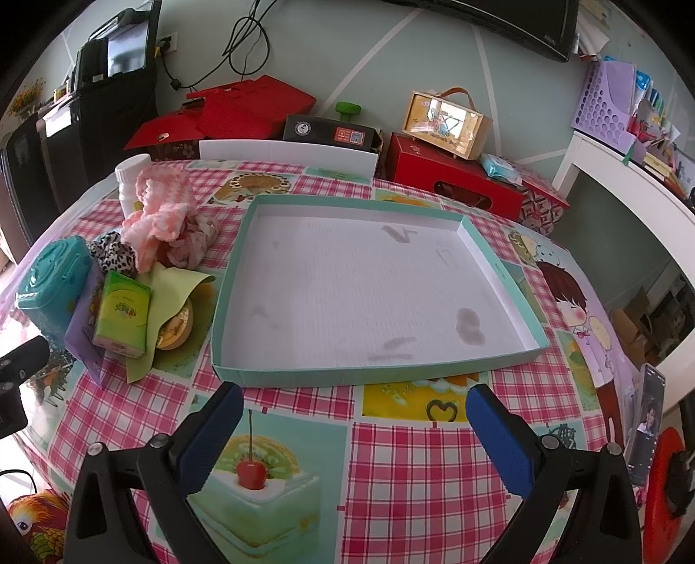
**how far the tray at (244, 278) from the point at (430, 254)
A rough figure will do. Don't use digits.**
twenty-two centimetres

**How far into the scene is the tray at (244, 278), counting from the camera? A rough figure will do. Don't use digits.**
twenty-four centimetres

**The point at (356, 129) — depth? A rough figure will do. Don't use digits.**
forty-five centimetres

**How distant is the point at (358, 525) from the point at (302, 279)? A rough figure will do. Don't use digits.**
twenty-one centimetres

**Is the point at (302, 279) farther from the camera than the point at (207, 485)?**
yes

